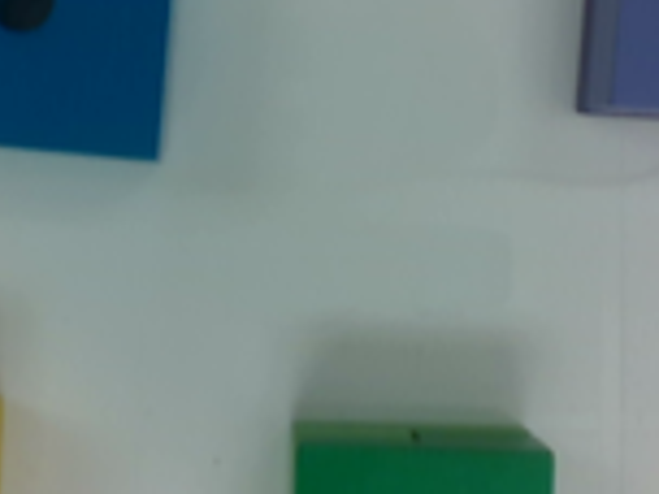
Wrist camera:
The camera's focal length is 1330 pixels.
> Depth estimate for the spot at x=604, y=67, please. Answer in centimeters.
Somewhere near 31.1 cm.
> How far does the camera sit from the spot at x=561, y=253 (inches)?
13.1 in, roughly.
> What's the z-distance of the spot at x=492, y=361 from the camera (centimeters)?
Roughly 33.2 cm.
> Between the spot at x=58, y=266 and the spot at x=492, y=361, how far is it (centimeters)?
Roughly 10.9 cm.
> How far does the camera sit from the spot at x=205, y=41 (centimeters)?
Roughly 32.4 cm from the viewpoint.
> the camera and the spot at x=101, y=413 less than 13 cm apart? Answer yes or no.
no
